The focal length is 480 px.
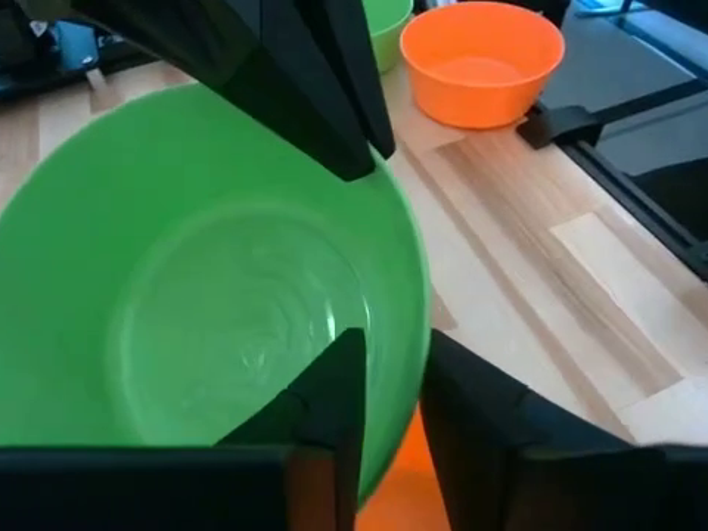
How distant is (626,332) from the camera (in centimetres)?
25.9

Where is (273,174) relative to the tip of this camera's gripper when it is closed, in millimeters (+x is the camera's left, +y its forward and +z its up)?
(34, 37, 48)

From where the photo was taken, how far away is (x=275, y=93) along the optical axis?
0.098 meters

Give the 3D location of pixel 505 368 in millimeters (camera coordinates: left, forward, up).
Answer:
(-79, 250, -54)

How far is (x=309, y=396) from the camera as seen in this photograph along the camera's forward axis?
72 mm

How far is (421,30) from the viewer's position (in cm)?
38.5

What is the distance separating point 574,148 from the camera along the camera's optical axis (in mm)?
348

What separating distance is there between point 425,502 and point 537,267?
0.151 metres

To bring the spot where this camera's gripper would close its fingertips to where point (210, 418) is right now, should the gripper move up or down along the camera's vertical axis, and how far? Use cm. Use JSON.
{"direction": "down", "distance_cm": 2.6}

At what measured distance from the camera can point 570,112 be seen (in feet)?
1.172

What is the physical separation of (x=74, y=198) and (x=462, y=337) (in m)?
0.197

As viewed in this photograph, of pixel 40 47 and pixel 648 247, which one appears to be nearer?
pixel 648 247

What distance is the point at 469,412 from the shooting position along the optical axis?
0.071 m

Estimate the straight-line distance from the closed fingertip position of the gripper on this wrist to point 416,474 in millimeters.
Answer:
134

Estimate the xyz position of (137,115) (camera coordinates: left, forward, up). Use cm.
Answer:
(6.2, 13.5, 4.3)

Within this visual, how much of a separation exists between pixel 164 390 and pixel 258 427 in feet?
0.325

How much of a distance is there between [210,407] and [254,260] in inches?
1.87

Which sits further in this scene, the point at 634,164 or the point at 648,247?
the point at 634,164

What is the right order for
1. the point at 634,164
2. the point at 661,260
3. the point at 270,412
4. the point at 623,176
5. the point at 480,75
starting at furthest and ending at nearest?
the point at 634,164 > the point at 480,75 > the point at 623,176 > the point at 661,260 > the point at 270,412

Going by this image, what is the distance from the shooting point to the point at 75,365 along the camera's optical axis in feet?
0.462

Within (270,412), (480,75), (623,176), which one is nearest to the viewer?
(270,412)

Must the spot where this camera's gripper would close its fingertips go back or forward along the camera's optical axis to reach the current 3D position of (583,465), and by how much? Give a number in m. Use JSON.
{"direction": "back", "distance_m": 0.066}

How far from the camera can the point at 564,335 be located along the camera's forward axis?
25.9 centimetres

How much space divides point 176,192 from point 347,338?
84 millimetres

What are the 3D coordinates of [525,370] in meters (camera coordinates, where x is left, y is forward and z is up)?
(-0.090, 0.249, -0.055)

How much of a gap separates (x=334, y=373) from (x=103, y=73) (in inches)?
18.47
